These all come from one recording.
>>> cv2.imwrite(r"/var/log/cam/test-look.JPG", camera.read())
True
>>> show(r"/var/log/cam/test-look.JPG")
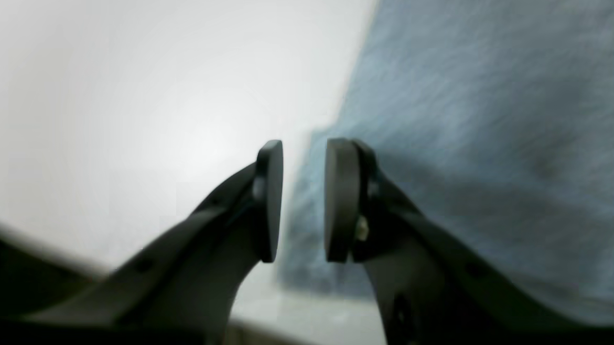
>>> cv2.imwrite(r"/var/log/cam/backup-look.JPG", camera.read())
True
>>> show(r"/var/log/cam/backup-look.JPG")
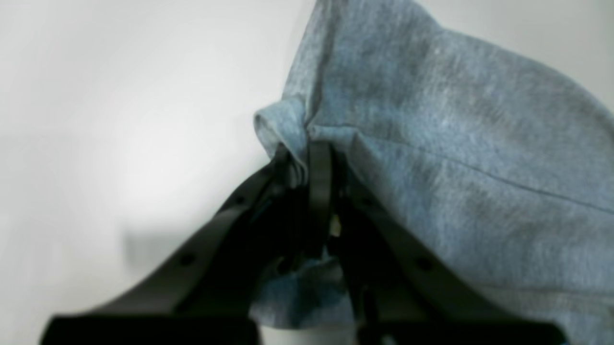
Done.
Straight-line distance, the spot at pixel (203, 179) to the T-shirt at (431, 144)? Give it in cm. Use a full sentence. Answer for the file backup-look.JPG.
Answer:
The real-world distance between the spot at pixel (203, 179) and the T-shirt at (431, 144) is approximately 11.4 centimetres.
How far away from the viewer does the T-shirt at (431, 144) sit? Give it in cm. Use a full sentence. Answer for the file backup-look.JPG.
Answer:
Seen from the camera, the T-shirt at (431, 144) lies at a depth of 13.1 centimetres.
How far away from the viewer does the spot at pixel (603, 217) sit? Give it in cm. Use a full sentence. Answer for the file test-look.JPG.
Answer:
The z-distance from the camera to the spot at pixel (603, 217) is 17.0 centimetres.
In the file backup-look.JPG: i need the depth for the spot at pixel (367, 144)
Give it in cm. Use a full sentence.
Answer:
The depth at the spot at pixel (367, 144) is 12.6 centimetres.
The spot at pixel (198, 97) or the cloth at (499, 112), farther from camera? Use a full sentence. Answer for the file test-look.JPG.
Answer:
Of the two, the spot at pixel (198, 97) and the cloth at (499, 112), the farther is the spot at pixel (198, 97).
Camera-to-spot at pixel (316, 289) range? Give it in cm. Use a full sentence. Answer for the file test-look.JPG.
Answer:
Relative to the camera, the spot at pixel (316, 289) sits at a depth of 19.9 centimetres.
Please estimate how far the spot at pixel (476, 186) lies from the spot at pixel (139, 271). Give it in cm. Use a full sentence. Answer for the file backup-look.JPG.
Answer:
The real-world distance between the spot at pixel (476, 186) and the spot at pixel (139, 271) is approximately 17.9 centimetres.
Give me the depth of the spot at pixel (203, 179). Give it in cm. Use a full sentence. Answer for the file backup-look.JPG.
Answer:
Measured from the camera, the spot at pixel (203, 179) is 12.6 centimetres away.
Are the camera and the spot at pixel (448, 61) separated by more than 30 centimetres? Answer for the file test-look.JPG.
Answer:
No.
